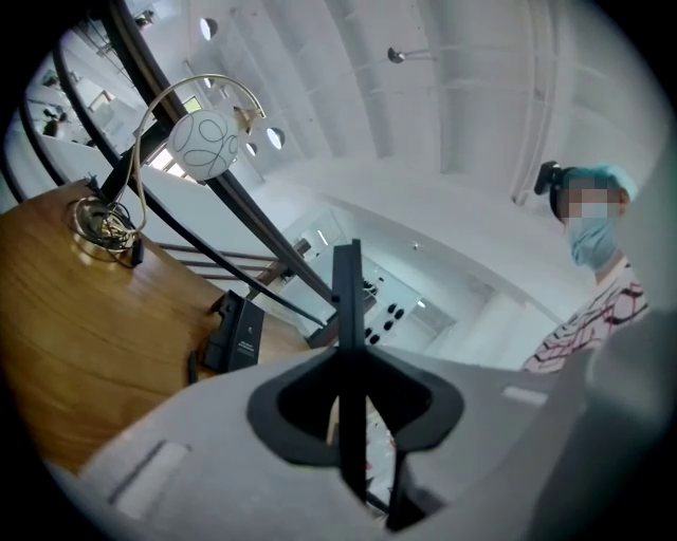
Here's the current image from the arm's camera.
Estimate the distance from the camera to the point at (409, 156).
2.91 m
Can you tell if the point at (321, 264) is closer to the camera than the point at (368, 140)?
no
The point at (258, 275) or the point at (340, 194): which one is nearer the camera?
the point at (258, 275)
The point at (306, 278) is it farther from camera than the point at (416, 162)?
no
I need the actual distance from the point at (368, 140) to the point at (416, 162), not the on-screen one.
1.37 m
